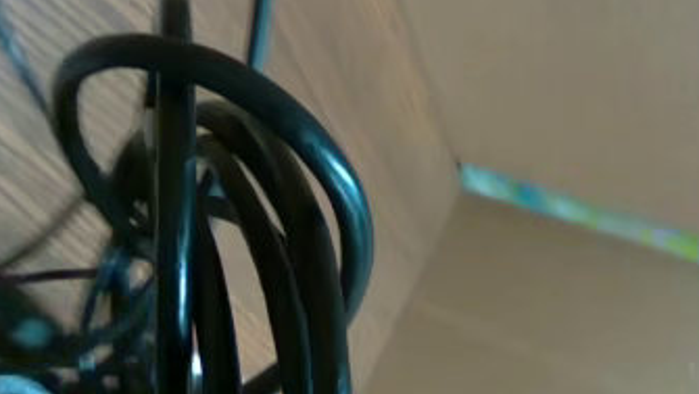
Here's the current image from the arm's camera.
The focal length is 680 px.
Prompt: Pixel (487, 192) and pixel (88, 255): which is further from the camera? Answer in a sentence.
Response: My answer is pixel (487, 192).

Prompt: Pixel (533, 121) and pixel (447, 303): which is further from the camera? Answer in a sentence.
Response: My answer is pixel (447, 303).

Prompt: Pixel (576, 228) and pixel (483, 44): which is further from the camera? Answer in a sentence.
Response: My answer is pixel (576, 228).

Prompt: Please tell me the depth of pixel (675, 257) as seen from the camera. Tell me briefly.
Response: Close to 966 mm.

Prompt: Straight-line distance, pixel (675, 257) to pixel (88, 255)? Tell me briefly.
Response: Looks like 807 mm.

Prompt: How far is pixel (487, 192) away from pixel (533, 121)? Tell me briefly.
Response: About 253 mm.

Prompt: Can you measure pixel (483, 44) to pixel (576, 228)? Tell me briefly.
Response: 389 mm

